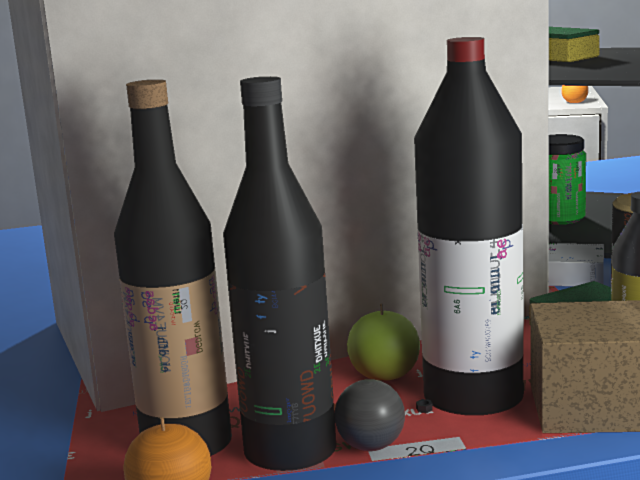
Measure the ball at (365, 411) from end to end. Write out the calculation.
Real size ≈ 5.5 cm
Edge pixels: (344, 390), (394, 440)
Apparent size = √((394 − 344)² + (440 − 390)²) = 71 px
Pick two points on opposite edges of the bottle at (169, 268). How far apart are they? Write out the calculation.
Real size ≈ 7.4 cm
Edge pixels: (119, 273), (214, 264)
Apparent size = √((214 − 119)² + (273 − 264)²) = 95 px
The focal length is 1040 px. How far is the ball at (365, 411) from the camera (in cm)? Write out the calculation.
Depth = focal length × real size / apparent size = 1040 × 5.5 / 71 = 80.6 cm
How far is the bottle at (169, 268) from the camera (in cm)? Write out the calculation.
Depth = focal length × real size / apparent size = 1040 × 7.4 / 95 = 81.0 cm
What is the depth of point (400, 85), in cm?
96.6
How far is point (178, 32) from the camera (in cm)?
87.6
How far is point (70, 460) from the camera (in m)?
0.85
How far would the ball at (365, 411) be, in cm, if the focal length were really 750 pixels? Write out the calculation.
Depth = focal length × real size / apparent size = 750 × 5.5 / 71 = 58.1 cm
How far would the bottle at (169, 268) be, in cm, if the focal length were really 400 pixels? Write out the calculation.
Depth = focal length × real size / apparent size = 400 × 7.4 / 95 = 31.2 cm
